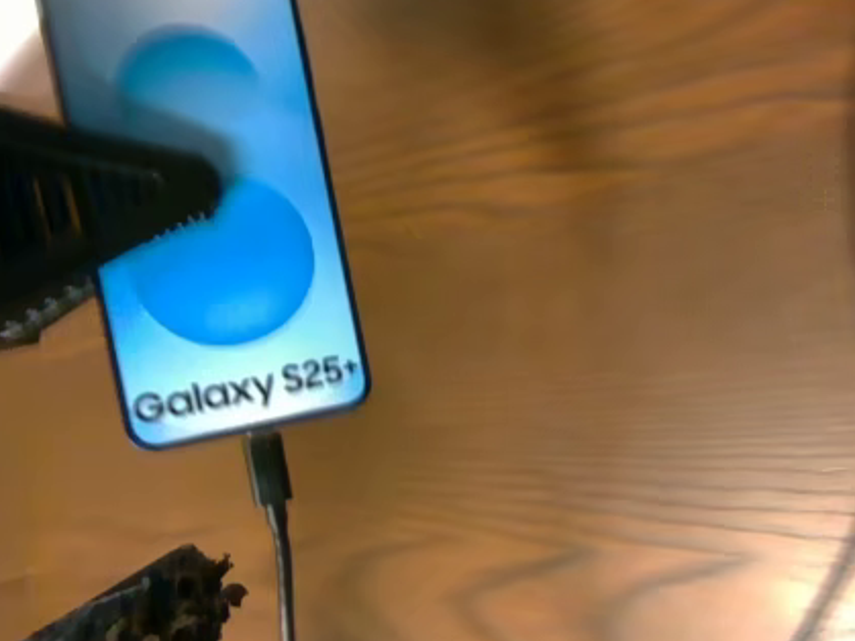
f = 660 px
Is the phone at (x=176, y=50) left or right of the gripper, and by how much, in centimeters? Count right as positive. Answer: -10.6
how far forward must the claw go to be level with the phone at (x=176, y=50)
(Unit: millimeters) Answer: 146
